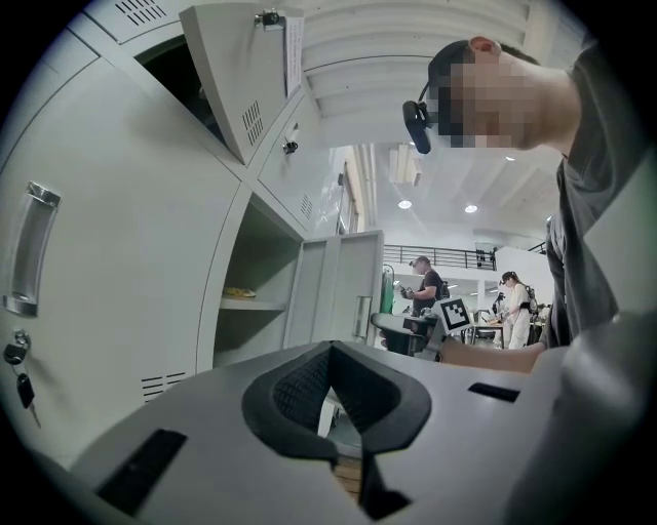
Question: How far is the spot at pixel [257, 289] from where the picture was taken, in cm? Digits only.
Answer: 55

Question: nearer the camera? the shelf near [252, 305] or the spot at pixel [253, 163]
Answer: spot at pixel [253, 163]

Question: Looking at this photo, what's the depth of the spot at pixel [461, 189], in cm? Digits only.
Answer: 366

